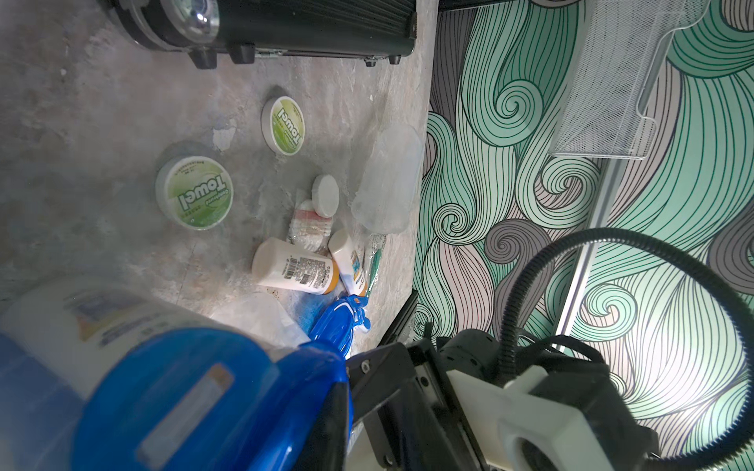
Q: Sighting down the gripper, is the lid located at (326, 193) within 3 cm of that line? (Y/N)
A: N.
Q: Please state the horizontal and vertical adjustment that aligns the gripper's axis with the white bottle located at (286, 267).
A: Left by 7.5 cm, then down by 3.8 cm.
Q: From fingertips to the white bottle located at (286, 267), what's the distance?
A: Approx. 16.2 cm.
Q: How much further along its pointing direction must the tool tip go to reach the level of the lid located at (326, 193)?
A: Approx. 22.1 cm.
